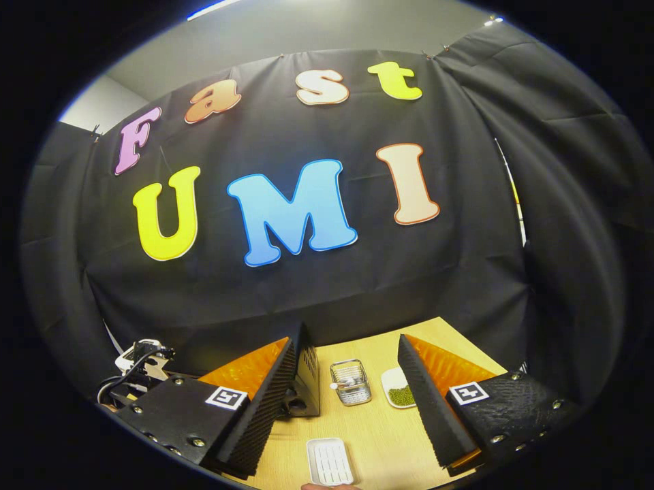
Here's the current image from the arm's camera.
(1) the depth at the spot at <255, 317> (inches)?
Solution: Maybe 24.3 in.
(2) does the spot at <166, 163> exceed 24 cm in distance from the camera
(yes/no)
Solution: Yes
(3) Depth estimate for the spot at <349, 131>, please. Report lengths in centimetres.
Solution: The depth is 61.8 cm.
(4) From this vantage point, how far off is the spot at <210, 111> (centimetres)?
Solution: The spot at <210, 111> sits about 55.4 cm away.
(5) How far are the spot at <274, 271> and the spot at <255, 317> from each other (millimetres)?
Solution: It comes to 179 mm.
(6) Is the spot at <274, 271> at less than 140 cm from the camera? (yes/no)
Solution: Yes
